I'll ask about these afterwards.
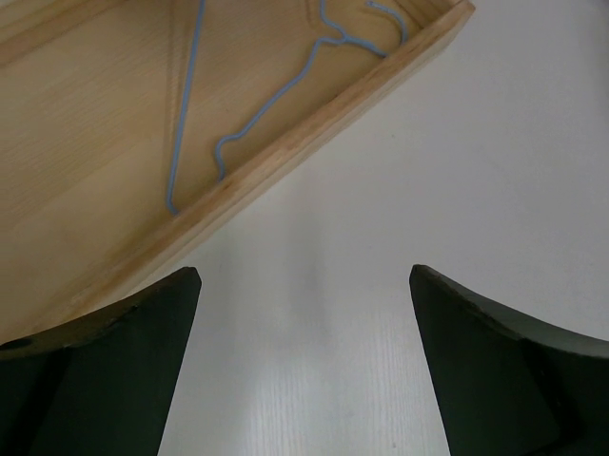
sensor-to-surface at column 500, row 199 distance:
36.2 centimeters
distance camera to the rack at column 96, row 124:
31.0 centimeters
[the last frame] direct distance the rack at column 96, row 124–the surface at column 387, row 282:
28.3 centimeters
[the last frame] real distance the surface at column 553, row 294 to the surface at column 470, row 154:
15.6 centimeters
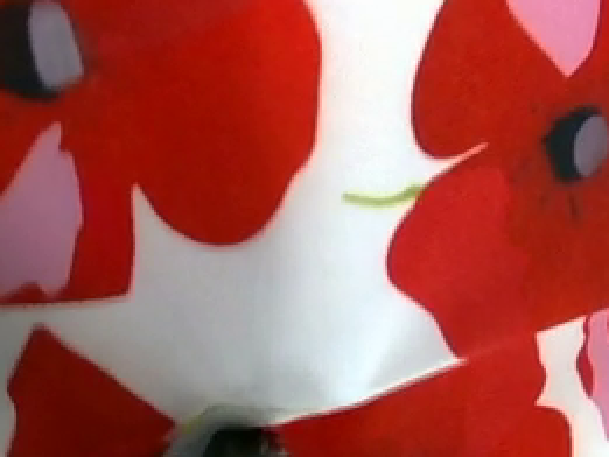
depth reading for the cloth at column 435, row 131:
13.0 centimeters
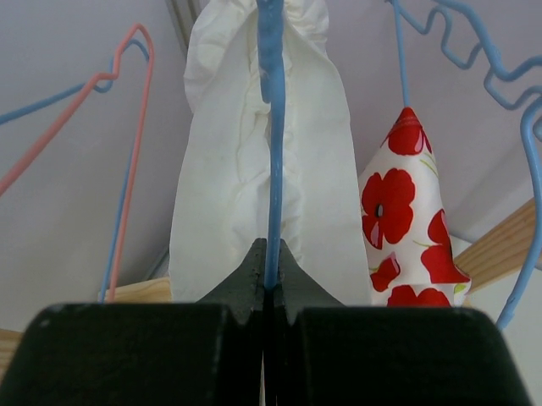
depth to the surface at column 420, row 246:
22.2 centimeters
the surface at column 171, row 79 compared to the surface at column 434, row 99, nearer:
the surface at column 434, row 99
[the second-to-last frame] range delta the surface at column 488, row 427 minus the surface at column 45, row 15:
4.3 centimeters
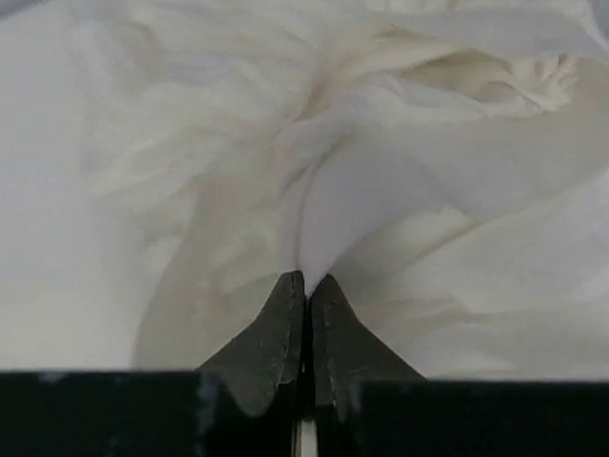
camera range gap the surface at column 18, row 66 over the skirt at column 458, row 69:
18.9 centimeters
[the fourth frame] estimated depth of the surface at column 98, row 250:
42.1 centimeters
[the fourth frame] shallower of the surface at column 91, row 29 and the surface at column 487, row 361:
the surface at column 487, row 361
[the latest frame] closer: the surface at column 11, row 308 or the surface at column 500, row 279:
the surface at column 500, row 279
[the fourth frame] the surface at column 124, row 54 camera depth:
32.9 centimeters
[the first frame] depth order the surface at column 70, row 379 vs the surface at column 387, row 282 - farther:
the surface at column 387, row 282
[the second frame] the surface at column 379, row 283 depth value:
13.1 centimeters
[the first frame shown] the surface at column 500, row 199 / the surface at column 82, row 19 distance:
42.0 centimeters
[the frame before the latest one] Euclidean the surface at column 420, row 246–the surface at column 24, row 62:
38.4 centimeters
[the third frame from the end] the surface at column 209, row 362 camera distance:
12.5 centimeters
